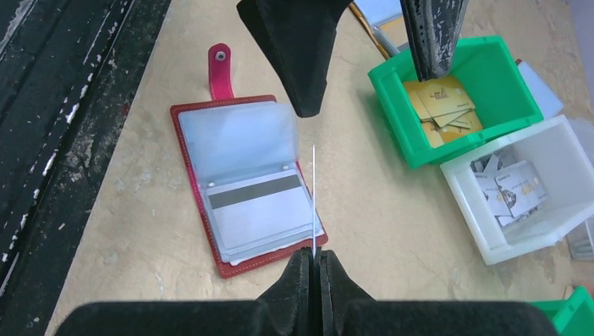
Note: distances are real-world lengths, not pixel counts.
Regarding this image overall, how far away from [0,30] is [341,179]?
0.313 meters

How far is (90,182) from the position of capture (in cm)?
30.9

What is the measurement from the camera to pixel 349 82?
0.431 m

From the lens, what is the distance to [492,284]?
0.405 metres

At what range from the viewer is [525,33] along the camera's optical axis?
0.630m

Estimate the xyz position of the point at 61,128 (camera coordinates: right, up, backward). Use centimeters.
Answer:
(-18.4, 3.1, -29.8)

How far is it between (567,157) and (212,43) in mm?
442

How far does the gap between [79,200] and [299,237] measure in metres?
0.181

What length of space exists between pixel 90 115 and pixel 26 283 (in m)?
0.142

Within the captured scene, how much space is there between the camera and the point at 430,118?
43.6cm

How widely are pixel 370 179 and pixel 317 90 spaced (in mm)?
190

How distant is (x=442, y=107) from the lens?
1.479 ft

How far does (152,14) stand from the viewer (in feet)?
1.208

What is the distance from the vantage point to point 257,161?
335mm

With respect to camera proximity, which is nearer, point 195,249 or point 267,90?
point 195,249

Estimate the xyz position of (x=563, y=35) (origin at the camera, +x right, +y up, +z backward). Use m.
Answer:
(0.522, 0.258, -0.684)

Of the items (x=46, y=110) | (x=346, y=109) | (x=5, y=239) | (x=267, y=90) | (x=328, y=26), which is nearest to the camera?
(x=328, y=26)

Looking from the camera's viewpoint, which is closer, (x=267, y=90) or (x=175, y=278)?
(x=175, y=278)

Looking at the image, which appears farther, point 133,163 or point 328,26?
point 133,163

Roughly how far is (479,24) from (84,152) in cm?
58.7

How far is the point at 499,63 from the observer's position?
1.456 ft

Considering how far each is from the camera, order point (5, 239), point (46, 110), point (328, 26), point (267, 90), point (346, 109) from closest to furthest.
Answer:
point (328, 26), point (5, 239), point (46, 110), point (267, 90), point (346, 109)

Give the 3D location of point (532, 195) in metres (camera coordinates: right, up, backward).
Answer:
(0.306, -0.035, -0.455)
